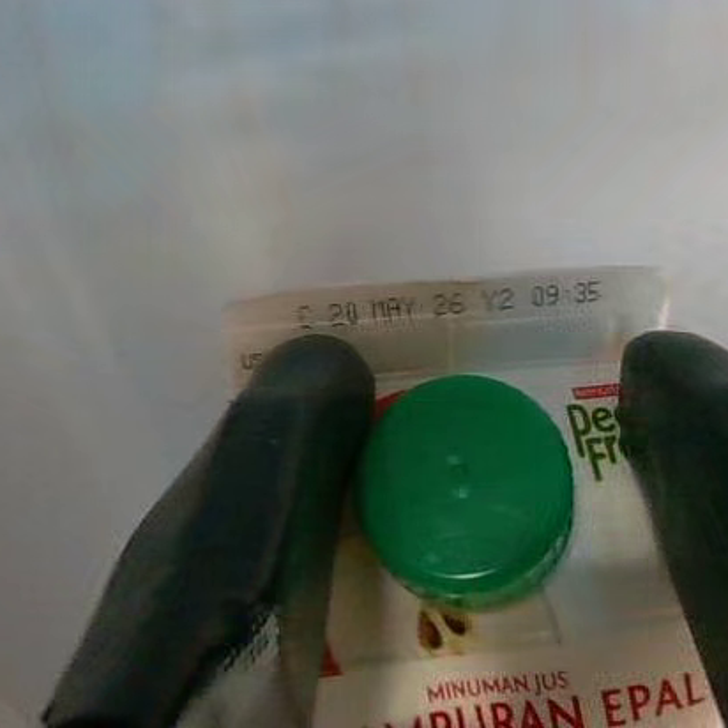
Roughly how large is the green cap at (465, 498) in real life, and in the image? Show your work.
Real size ≈ 2.7 cm
Edges: (465, 375), (465, 606)
Size in the image = 606 - 375 = 231 px
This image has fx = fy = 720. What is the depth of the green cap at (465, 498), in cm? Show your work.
Depth = focal length * real size / size in the image = 720 * 2.7 / 231 = 8.4 cm
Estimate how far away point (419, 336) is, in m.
0.110
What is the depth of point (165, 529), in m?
0.065
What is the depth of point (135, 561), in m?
0.064
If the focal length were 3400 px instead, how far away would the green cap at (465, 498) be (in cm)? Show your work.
Depth = focal length * real size / size in the image = 3400 * 2.7 / 231 = 39.7 cm
